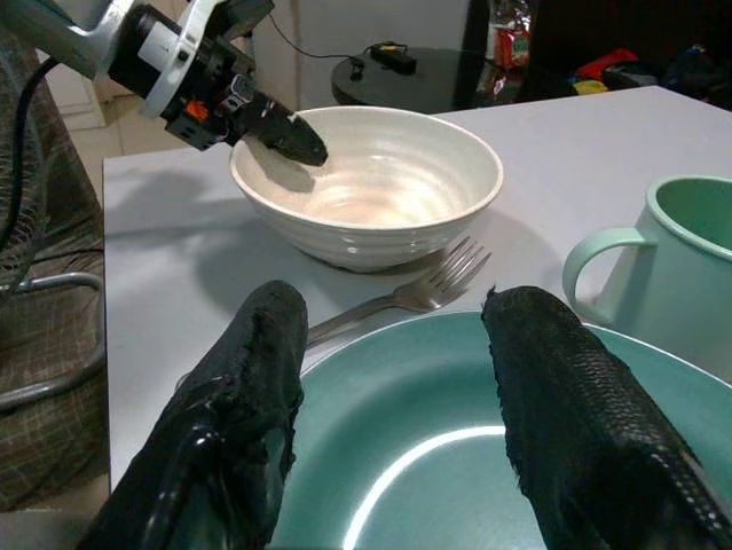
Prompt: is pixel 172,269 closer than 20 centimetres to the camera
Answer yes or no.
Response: no

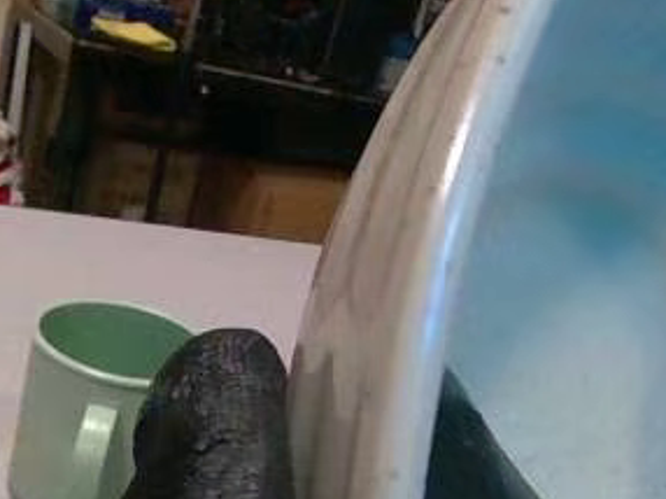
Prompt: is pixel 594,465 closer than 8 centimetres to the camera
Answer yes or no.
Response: no

